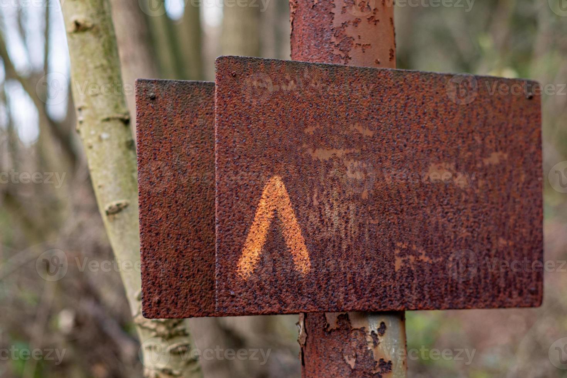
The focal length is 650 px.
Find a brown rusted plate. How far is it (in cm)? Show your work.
Position in the image: (373, 190)
Edges: (217, 177), (541, 201)
Span in the image = sqrt((541 - 217)^2 + (201 - 177)^2) = 325 px
Physical span: about 20.0 cm
Distance from the camera = focal length * physical span / span in the image = 650 * 20.0 / 325 = 40.0 cm
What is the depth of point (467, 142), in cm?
42.2
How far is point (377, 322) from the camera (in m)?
0.407
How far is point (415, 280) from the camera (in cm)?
40.7
